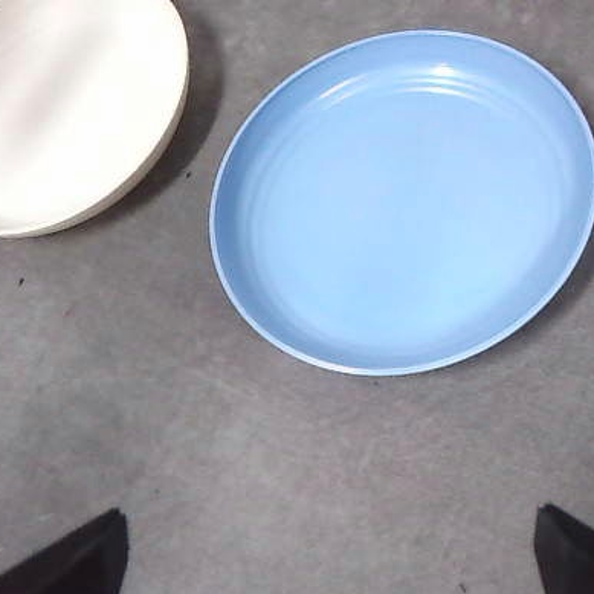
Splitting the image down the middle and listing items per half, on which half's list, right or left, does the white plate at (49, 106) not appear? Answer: right
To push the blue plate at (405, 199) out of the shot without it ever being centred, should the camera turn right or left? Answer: left
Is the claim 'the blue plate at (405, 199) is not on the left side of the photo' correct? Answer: yes
